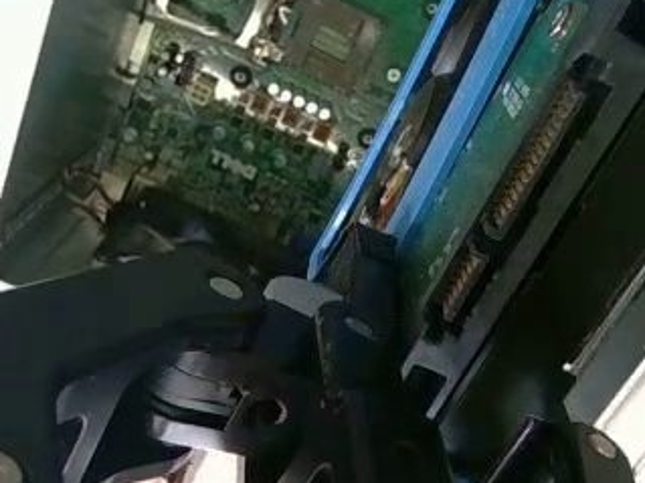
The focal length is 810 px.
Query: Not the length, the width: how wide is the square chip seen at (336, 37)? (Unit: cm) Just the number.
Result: 4.1
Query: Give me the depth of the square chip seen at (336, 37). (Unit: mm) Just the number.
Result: 412
